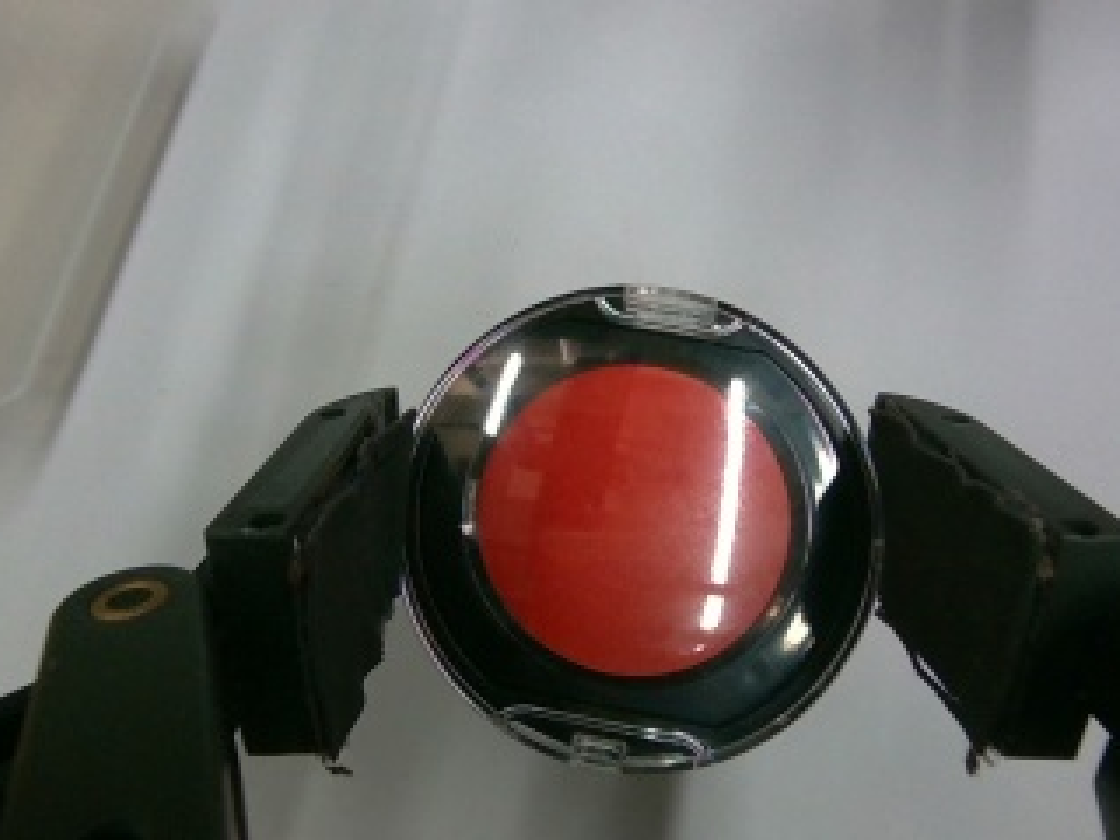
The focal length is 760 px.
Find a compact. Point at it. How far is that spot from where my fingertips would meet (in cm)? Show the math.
Where the fingertips would meet: pixel (628, 470), depth ~ 11.4 cm
Compact: pixel (642, 502), depth ~ 8.7 cm
Forward = object depth - fingertip depth = 8.7 - 11.4 = -2.7 cm
Right of the fingertips ~ -0.1 cm
Down from the fingertips ~ 0.2 cm
Distance = sqrt(forward**2 + right**2 + down**2) = sqrt((-2.7)**2 + (-0.1)**2 + 0.2**2) = 2.7 cm
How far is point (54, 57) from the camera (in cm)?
20.1
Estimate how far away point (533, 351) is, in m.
0.09
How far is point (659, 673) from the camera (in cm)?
8.1
